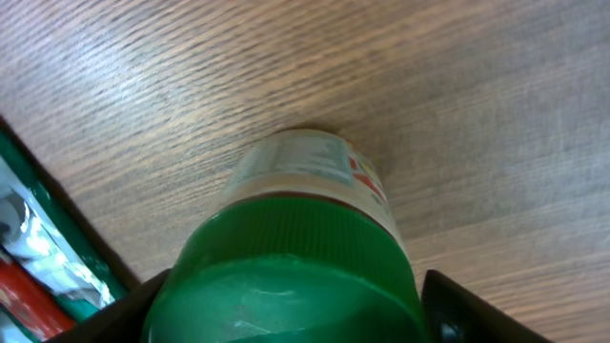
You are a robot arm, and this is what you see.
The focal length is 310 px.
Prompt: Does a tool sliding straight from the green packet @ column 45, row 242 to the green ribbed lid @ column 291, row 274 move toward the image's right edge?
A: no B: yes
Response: B

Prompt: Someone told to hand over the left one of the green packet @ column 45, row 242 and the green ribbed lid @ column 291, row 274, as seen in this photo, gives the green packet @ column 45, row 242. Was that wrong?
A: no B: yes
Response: A

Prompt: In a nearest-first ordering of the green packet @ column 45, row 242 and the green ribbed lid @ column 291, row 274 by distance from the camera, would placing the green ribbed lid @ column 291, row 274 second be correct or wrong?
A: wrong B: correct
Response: A

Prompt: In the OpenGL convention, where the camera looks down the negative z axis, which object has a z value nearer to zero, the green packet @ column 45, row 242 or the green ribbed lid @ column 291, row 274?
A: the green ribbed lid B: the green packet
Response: A

